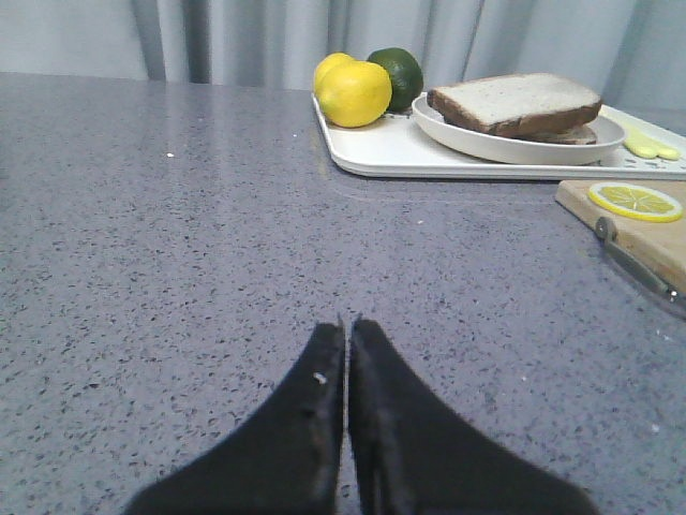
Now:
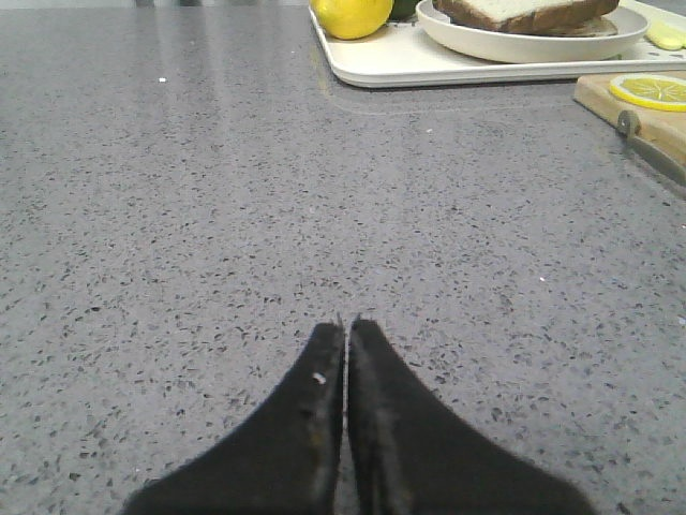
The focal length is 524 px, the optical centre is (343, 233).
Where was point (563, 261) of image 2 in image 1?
[544, 361]
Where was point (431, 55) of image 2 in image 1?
[424, 148]
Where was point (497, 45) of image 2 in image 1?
[486, 146]
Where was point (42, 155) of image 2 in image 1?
[50, 223]
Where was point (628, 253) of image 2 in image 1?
[605, 357]
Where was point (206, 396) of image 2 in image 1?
hidden
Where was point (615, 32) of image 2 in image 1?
[595, 140]
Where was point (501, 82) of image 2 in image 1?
[488, 178]
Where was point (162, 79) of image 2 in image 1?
[170, 155]
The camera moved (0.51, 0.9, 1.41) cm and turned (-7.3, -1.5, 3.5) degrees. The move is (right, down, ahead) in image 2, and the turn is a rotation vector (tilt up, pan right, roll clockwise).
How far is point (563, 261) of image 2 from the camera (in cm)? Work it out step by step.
Same point in image 1: (544, 361)
Lens distortion: small
Without the rotation = (544, 361) rotated by (7.3, 1.5, -3.5) degrees = (561, 280)
Shift in y = 280 - 261 = 19 px
Pixels from centre = 280 - 233 = 47 px
Depth = (focal length · move down - pixels from centre · move ahead) / shift = (524 · 0.9 - 47 · 1.41) / 19 = (471.6 - 66.27) / 19 = 405.33 / 19 = 21.3 cm
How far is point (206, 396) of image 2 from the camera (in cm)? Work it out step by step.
Same point in image 1: hidden, so can't triangulate
Estimated depth ≈ 16.4 cm
